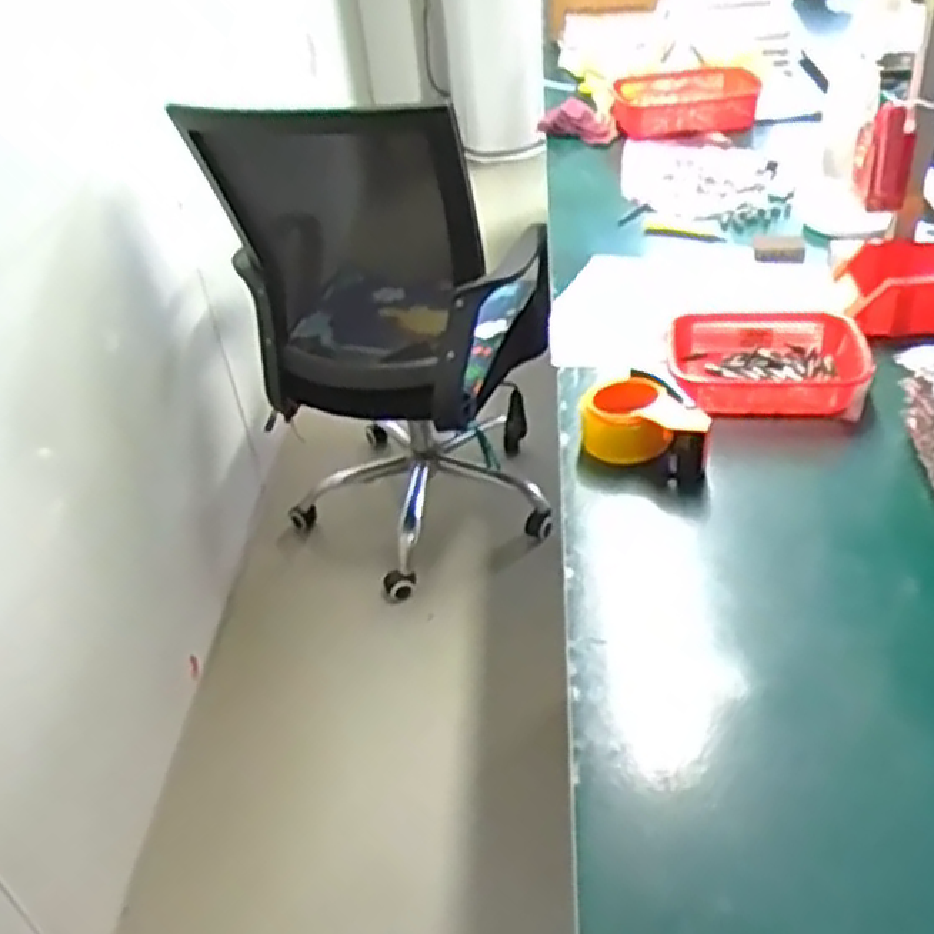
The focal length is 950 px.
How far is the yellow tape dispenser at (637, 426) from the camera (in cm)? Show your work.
Edge pixels: (580, 403), (707, 449)
True size: about 14.5 cm
Size in pixels = sqrt((707 - 580)^2 + (449 - 403)^2) = 135 px
Depth = focal length * true size / size in pixels = 950 * 14.5 / 135 = 102.0 cm
